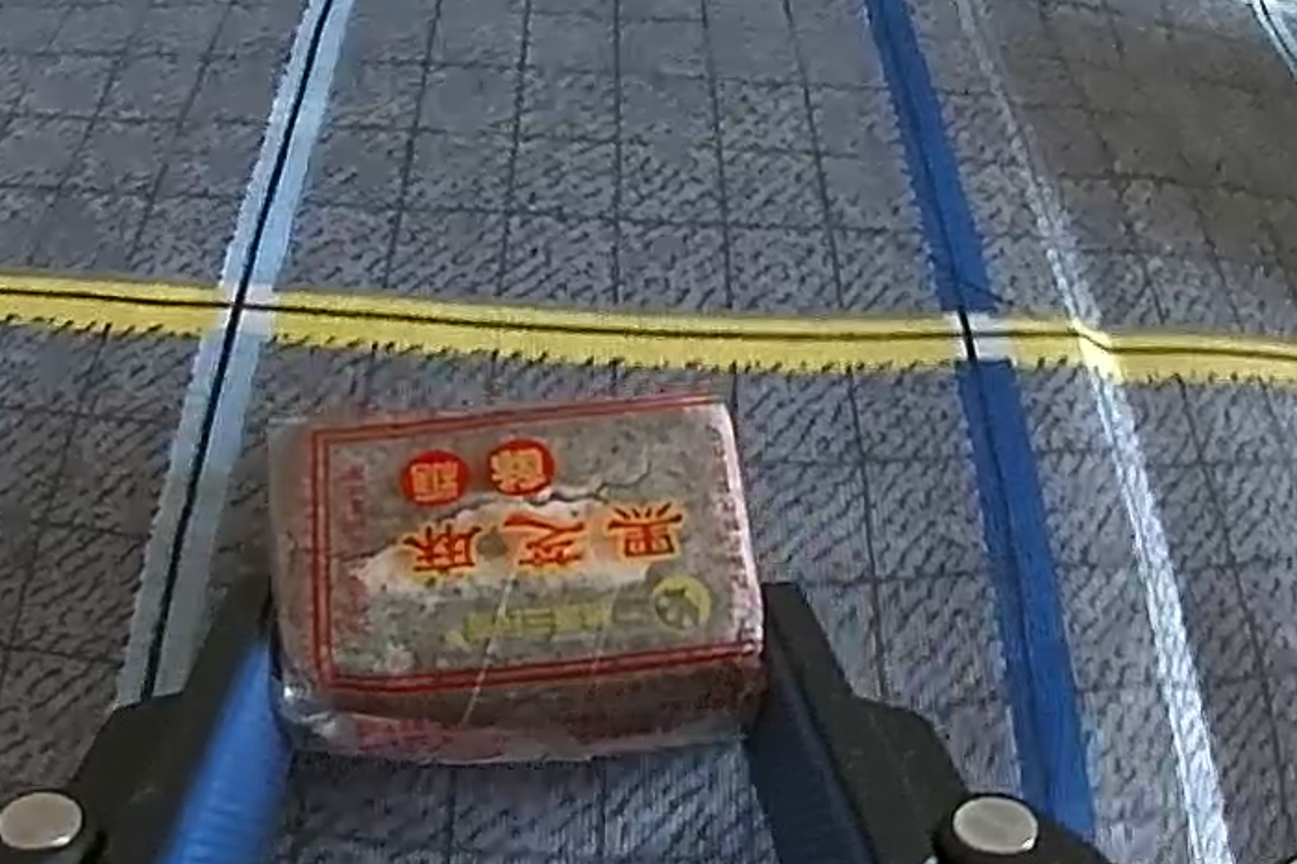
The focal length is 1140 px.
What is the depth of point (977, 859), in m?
0.070
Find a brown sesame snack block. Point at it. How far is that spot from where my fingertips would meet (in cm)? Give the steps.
Where the fingertips would meet: pixel (522, 614), depth ≈ 12.9 cm
Brown sesame snack block: pixel (489, 580), depth ≈ 10.7 cm
Forward = object depth - fingertip depth = 10.7 - 12.9 = -2.2 cm
Right of the fingertips ≈ -0.3 cm
Down from the fingertips ≈ -1.0 cm
Straight-line distance = √(forward² + right² + down²) = √((-2.2)² + (-0.3)² + (-1.0)²) = 2.4 cm
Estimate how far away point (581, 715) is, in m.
0.104
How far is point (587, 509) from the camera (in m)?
0.111
